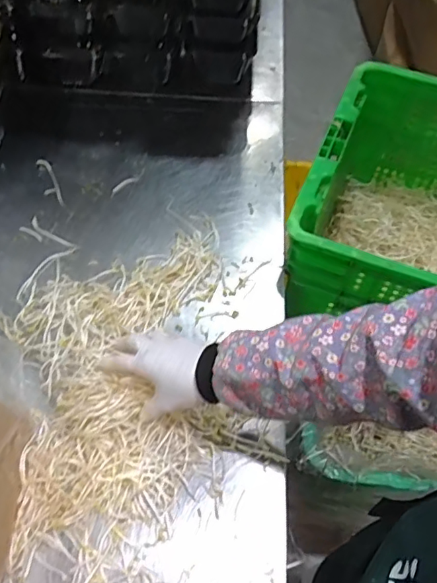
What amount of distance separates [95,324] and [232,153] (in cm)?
39.0

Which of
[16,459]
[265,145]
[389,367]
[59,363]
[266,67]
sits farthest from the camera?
[266,67]

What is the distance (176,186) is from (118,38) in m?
0.27

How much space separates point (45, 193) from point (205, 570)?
0.58 meters

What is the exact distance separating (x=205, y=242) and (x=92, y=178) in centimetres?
20.9

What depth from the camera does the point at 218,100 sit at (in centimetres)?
90.9

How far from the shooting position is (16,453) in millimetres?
534

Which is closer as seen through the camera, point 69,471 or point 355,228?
point 69,471

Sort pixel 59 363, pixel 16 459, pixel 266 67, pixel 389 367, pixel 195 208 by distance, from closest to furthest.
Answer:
pixel 389 367 → pixel 16 459 → pixel 59 363 → pixel 195 208 → pixel 266 67

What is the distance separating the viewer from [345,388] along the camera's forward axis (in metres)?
0.41

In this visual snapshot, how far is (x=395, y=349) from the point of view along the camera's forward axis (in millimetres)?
381

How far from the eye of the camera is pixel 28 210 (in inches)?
30.70

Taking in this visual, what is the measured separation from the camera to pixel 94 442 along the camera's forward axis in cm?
57.1

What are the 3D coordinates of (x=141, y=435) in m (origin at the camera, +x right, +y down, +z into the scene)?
(-0.088, 0.166, 0.579)

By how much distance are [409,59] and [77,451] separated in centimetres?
174.0

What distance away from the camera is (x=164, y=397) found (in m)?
0.54

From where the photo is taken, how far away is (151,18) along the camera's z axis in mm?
855

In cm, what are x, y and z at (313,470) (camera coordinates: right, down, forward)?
(15.3, 28.9, 80.3)

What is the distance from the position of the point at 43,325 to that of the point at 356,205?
0.59m

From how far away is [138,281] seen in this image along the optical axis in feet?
2.28

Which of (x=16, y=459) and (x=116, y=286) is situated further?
(x=116, y=286)

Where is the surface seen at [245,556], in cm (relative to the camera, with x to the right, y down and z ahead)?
(2.9, 28.1, 52.1)
